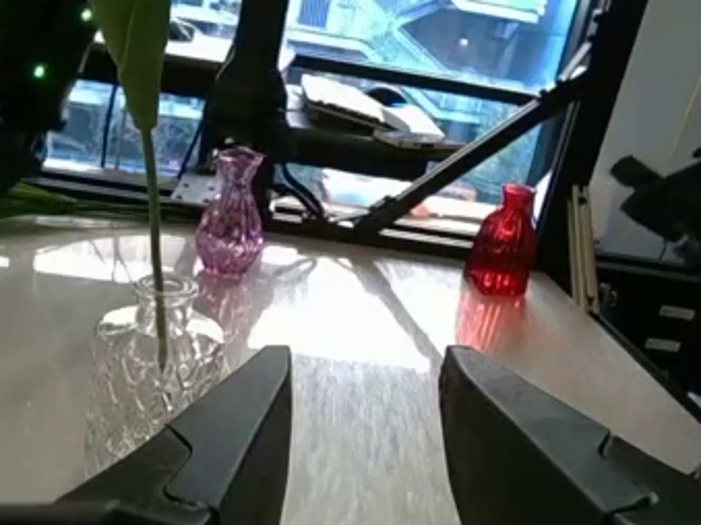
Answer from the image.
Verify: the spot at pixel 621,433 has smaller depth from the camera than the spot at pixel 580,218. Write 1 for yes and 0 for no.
1
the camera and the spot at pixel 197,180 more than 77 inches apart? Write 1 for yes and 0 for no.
0
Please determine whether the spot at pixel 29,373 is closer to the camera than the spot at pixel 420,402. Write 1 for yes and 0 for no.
1
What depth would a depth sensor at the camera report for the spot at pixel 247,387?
About 3.4 inches
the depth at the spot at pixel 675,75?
About 123.8 inches
